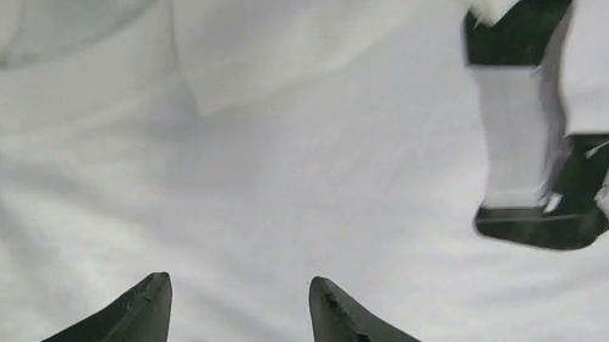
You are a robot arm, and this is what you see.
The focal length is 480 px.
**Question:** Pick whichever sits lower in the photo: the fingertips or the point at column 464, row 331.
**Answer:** The point at column 464, row 331.

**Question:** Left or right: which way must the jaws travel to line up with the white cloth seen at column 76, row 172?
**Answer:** left

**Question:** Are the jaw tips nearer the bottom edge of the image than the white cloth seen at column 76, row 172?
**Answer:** Yes.

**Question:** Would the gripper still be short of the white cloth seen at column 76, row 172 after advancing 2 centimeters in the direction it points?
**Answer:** Yes.

